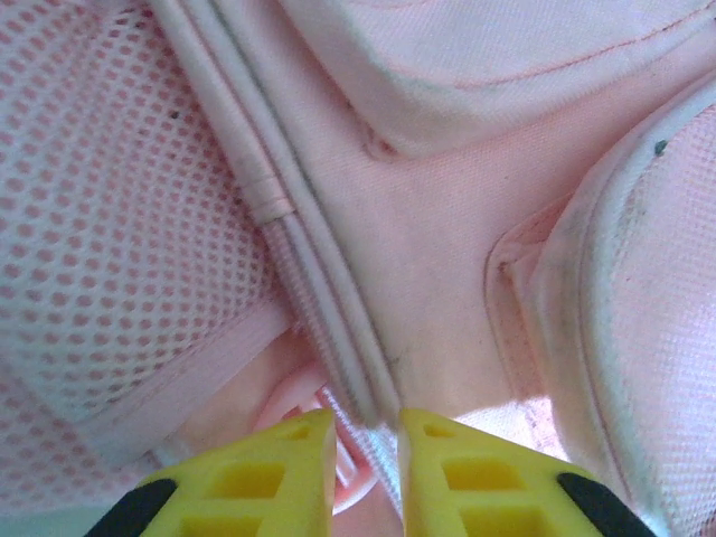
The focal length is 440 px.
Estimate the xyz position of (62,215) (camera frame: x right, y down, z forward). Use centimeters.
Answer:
(-5.0, -0.8, 7.3)

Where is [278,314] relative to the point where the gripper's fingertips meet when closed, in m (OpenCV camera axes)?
(-0.019, -0.024, 0.002)

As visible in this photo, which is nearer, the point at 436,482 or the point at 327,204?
the point at 436,482

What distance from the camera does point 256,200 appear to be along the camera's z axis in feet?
0.281

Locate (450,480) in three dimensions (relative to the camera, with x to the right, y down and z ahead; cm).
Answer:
(1.4, 3.4, 6.9)

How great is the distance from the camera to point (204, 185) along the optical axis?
0.290 feet

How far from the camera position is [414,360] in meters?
0.101

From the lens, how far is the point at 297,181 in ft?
0.283

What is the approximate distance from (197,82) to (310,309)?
0.160 feet

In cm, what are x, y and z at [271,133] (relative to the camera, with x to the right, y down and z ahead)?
(-1.7, -2.5, 8.4)

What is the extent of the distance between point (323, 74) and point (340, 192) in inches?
0.98

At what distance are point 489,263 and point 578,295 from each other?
2.2cm

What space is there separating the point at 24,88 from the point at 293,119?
4.4 cm

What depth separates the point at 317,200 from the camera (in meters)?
0.089

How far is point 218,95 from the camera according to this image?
8.2cm

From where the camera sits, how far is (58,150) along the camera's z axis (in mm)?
74

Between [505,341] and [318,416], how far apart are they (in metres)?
0.056

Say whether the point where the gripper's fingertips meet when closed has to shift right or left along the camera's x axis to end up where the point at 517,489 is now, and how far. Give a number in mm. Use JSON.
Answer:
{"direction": "right", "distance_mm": 21}

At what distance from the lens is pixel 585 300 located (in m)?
0.105

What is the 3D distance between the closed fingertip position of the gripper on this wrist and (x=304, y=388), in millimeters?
18

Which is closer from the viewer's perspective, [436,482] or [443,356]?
[436,482]

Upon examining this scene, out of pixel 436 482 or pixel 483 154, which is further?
pixel 483 154

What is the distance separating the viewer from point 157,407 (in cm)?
8.2

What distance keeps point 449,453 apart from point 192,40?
0.085 meters
